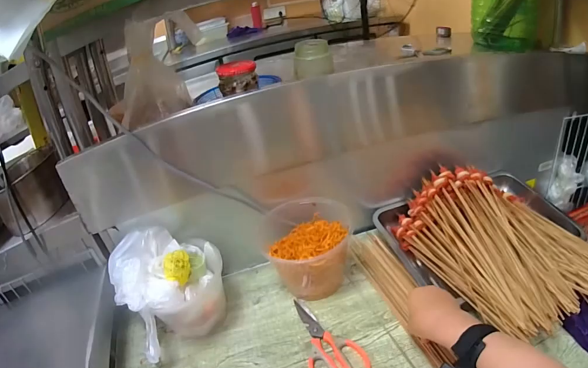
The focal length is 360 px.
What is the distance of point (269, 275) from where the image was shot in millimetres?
697

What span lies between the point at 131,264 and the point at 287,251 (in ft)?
0.877

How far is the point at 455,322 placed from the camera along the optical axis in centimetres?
39.2

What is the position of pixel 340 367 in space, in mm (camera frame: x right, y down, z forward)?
(62, 277, 493)

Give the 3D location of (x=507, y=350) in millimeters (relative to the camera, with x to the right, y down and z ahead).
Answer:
(226, 177, 309)

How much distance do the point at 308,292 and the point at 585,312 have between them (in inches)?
19.69

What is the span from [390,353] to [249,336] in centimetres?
24.3

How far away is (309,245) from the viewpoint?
61.0cm

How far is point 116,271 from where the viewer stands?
20.97 inches

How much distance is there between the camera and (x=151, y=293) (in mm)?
521

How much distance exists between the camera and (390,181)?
2.525 feet

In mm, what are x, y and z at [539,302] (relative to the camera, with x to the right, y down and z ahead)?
(369, 174, 434)

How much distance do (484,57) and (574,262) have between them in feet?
3.936

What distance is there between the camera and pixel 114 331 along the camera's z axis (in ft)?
2.090

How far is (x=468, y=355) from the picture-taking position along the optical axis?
1.102ft

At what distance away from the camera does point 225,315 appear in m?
0.633
